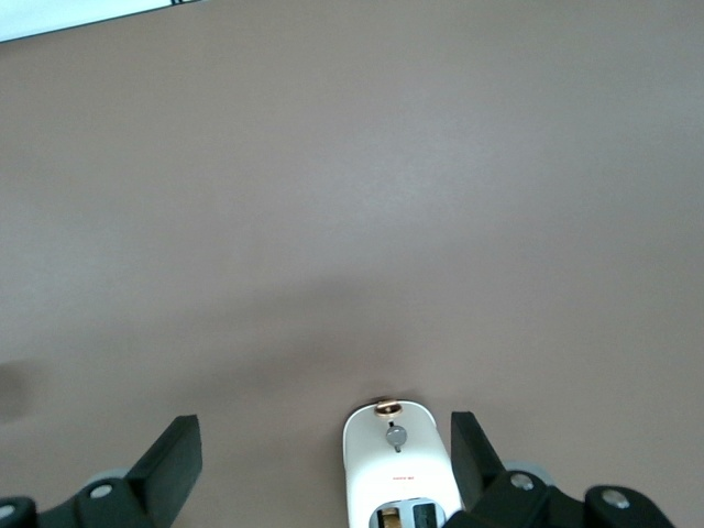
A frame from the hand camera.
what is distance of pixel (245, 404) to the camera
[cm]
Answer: Roughly 63.4 cm from the viewpoint.
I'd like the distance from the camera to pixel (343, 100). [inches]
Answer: 23.4 in.
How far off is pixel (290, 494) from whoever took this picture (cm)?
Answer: Approximately 65.0 cm.
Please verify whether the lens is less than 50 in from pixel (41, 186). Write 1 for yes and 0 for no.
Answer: 1
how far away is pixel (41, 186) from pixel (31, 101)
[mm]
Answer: The distance is about 117 mm.
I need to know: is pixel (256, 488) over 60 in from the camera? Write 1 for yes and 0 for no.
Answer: 0
